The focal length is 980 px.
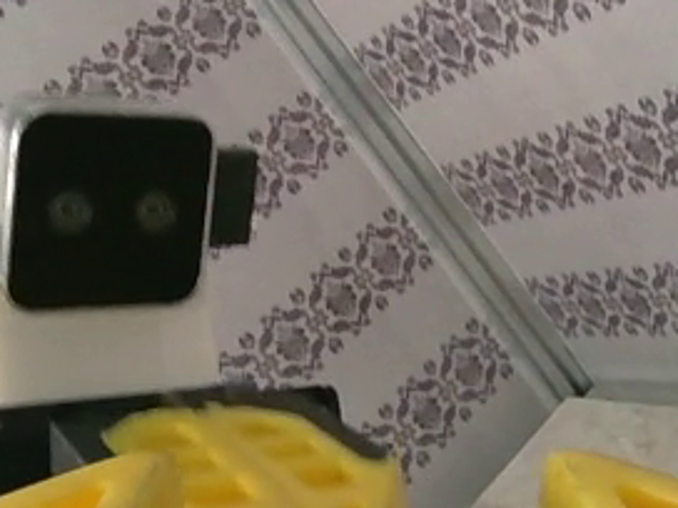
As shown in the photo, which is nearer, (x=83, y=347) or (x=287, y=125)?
(x=83, y=347)

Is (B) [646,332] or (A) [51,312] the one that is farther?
(B) [646,332]

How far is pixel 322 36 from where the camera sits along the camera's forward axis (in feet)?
2.903

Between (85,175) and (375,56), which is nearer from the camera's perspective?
(85,175)

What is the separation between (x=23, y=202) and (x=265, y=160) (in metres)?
0.694

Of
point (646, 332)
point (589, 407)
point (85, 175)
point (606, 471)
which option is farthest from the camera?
point (589, 407)

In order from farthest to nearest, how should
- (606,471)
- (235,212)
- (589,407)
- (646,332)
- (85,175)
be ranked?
1. (589,407)
2. (646,332)
3. (235,212)
4. (85,175)
5. (606,471)

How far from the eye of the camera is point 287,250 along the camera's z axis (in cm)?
88.3

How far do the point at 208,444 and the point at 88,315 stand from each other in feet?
0.152

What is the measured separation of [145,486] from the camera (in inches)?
3.39

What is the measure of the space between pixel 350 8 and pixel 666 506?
0.792 m

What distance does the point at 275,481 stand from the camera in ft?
0.527

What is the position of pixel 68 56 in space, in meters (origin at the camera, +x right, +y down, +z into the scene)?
(-0.228, -0.167, 0.818)

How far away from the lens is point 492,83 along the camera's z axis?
760 mm

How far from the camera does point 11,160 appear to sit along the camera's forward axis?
18.7 centimetres

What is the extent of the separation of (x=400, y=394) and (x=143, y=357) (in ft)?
2.353

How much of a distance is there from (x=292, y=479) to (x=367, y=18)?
709 millimetres

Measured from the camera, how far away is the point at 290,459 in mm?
173

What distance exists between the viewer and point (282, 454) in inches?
6.90

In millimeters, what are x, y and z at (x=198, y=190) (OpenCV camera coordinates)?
(-30, -14, 210)

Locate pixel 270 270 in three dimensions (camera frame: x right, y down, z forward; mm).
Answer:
(-60, 13, 875)

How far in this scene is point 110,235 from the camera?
20.2 centimetres

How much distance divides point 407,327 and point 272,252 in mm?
147
